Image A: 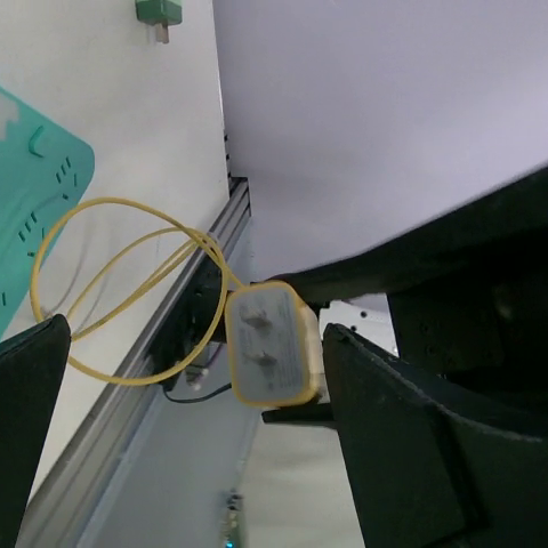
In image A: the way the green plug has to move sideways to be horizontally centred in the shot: right.
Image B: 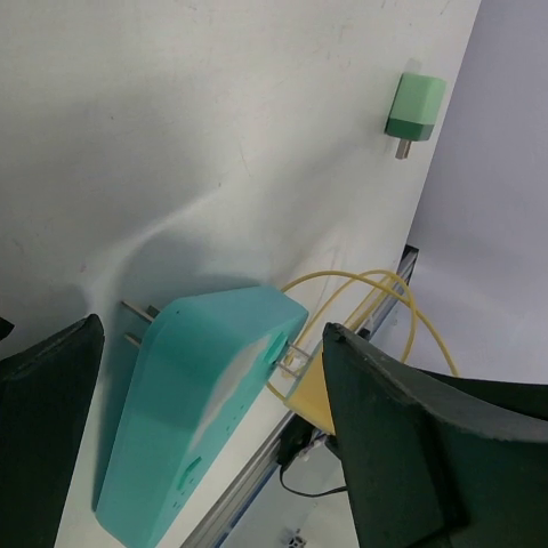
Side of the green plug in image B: right.
